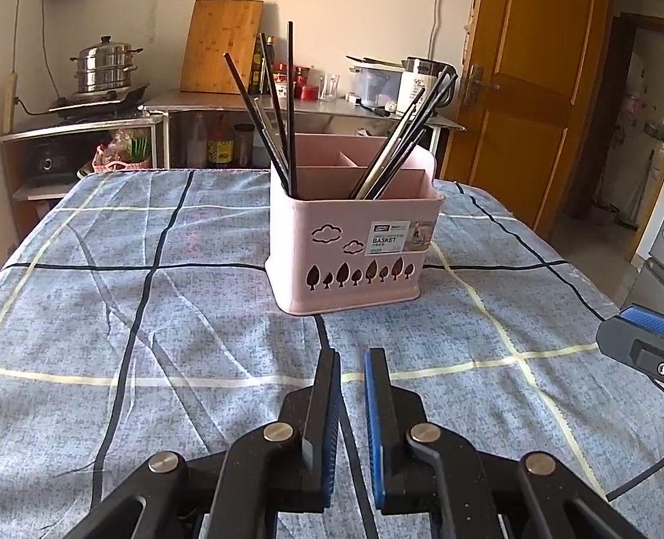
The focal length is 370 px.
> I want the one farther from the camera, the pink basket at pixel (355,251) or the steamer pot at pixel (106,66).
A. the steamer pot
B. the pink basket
A. the steamer pot
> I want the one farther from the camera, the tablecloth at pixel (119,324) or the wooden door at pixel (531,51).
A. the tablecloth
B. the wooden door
B. the wooden door
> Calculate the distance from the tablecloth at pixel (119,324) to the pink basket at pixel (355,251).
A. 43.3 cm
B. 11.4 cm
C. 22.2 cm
C. 22.2 cm
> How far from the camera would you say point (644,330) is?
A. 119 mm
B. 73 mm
A. 119 mm
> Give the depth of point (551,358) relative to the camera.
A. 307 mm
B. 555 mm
A. 307 mm
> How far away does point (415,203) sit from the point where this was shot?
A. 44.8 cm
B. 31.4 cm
B. 31.4 cm
